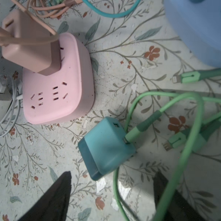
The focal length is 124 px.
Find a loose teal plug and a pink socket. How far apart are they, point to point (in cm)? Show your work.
Loose teal plug: at (108, 147), depth ≈ 11.2 cm
Pink socket: at (58, 103), depth ≈ 14.0 cm
Gap in the image plane ≈ 6.9 cm
Depth gap = 14.0 - 11.2 = 2.8 cm
Total distance = sqrt(gap in the image plane^2 + depth gap^2) = sqrt(6.9^2 + 2.8^2) = 7.4 cm
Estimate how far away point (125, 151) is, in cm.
10.7
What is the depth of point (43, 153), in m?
0.18
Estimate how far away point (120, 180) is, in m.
0.13
